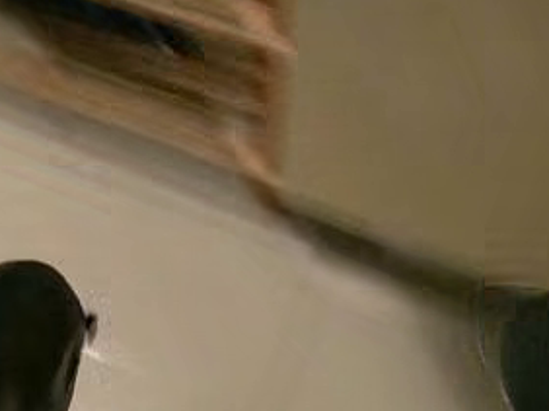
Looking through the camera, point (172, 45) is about 33.8 in away.
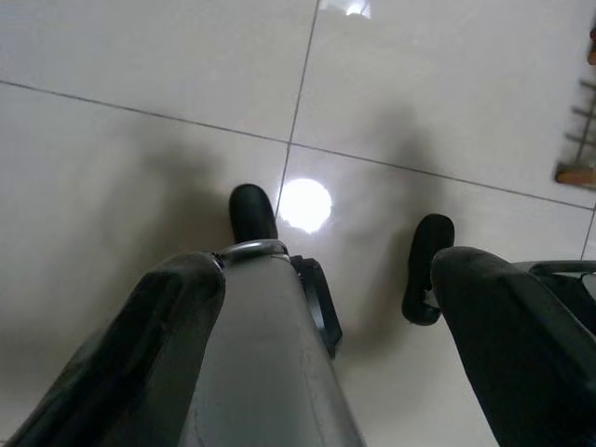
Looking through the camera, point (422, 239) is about 24.3 in away.
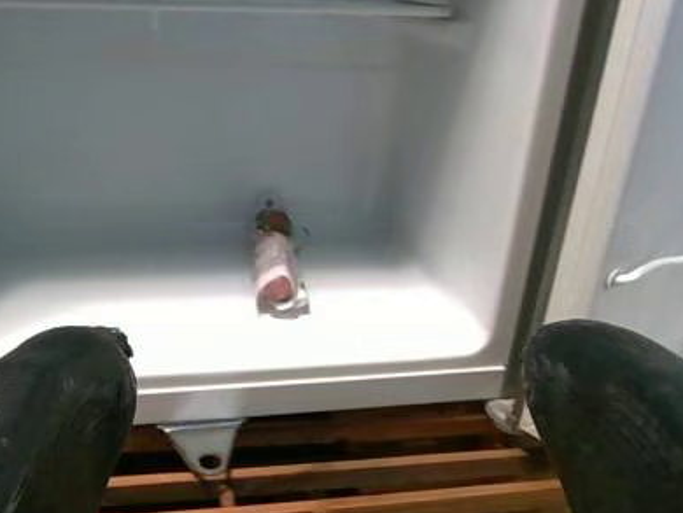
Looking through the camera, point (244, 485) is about 15.1 in away.
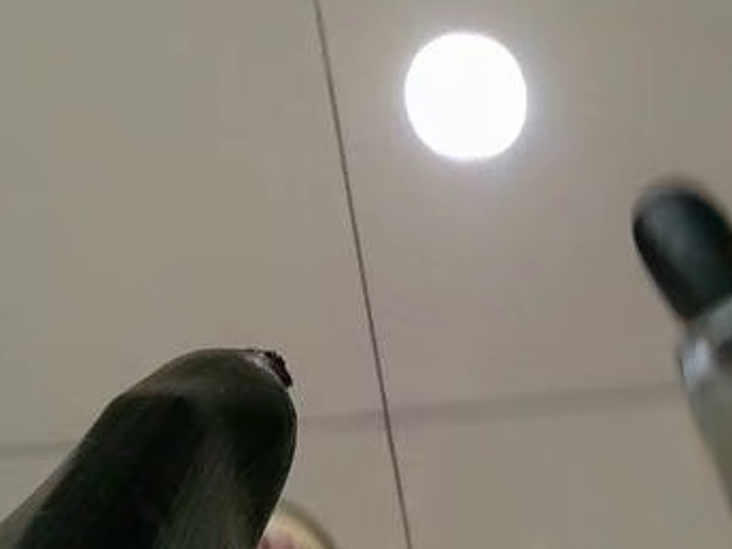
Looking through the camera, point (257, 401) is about 3.6 in away.
